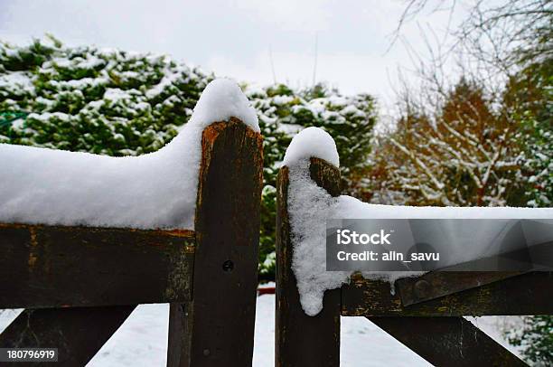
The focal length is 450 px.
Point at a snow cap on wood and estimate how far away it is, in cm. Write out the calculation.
Location: (224, 105)
Edge pixels: (198, 100), (255, 110)
Size in the image = sqrt((255 - 198)**2 + (110 - 100)**2) = 58 px
Actual size ~ 7.3 cm
Distance from the camera = focal length * actual size / size in the image = 450 * 7.3 / 58 = 56.6 cm
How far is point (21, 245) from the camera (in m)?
0.487
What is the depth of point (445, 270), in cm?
61.2
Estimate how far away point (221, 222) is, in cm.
55.8
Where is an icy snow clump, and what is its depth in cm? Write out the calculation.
Location: (312, 146)
Edge pixels: (286, 149), (335, 145)
Size in the image = sqrt((335 - 286)**2 + (149 - 145)**2) = 49 px
Actual size ~ 6.6 cm
Distance from the camera = focal length * actual size / size in the image = 450 * 6.6 / 49 = 60.6 cm
